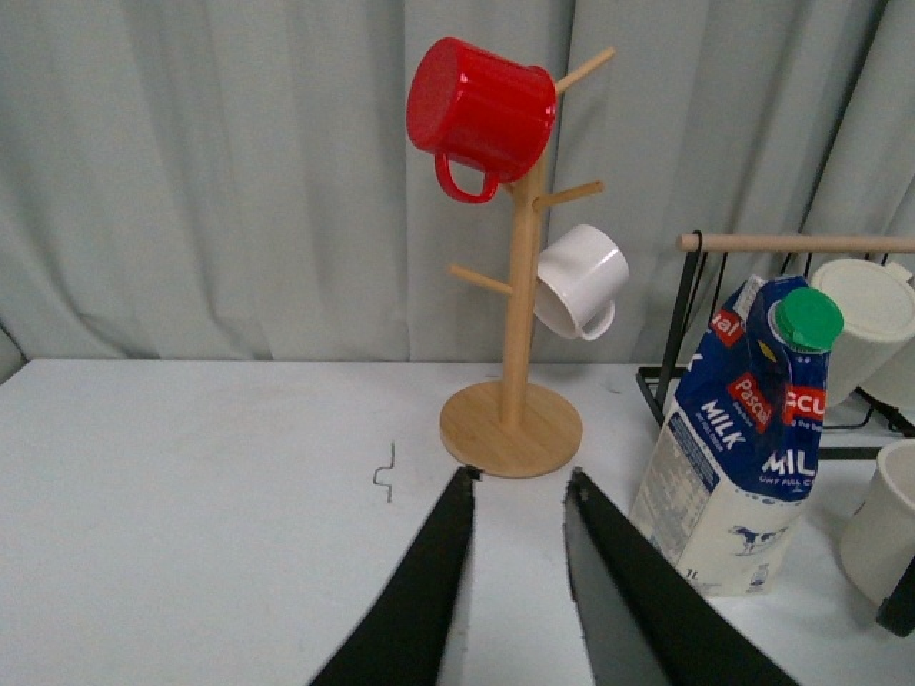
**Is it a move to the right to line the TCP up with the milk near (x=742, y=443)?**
yep

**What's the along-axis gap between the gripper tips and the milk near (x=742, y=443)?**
172 millimeters

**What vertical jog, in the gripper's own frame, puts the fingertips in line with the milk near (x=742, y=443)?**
134 millimeters down

